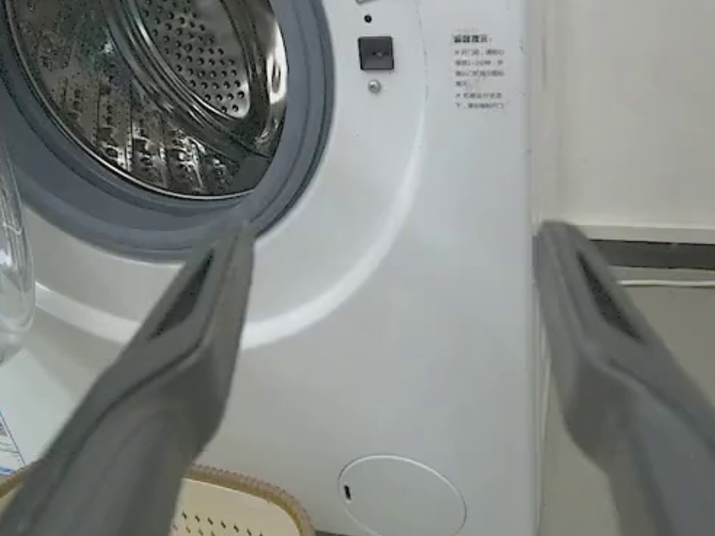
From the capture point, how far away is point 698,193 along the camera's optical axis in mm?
959

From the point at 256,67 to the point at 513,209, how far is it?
517 mm

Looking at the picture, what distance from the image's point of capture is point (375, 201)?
50.1 cm

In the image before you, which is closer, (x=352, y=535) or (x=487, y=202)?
(x=487, y=202)

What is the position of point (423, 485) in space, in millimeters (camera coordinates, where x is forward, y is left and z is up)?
(621, -56, -182)

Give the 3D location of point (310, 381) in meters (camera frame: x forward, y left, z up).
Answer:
(0.592, 0.038, -0.090)

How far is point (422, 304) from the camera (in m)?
0.516

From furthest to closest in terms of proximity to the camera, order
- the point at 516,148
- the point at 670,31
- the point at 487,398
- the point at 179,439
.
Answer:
the point at 670,31, the point at 487,398, the point at 516,148, the point at 179,439

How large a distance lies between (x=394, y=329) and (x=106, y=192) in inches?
11.38

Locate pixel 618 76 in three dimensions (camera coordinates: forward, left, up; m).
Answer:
(0.905, -0.340, 0.250)

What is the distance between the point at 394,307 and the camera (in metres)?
0.525

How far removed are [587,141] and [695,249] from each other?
0.725 feet

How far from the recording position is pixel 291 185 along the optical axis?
51.7cm

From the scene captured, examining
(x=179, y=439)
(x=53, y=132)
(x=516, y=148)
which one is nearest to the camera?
(x=179, y=439)

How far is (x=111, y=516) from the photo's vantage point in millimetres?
73

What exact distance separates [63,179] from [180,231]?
0.415 ft

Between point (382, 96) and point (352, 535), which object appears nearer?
point (382, 96)

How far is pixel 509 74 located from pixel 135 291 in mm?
373

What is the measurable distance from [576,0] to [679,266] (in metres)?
0.413

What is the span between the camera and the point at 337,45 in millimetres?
452

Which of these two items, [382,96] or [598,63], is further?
[598,63]

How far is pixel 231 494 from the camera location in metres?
0.608

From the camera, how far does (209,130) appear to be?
933 millimetres
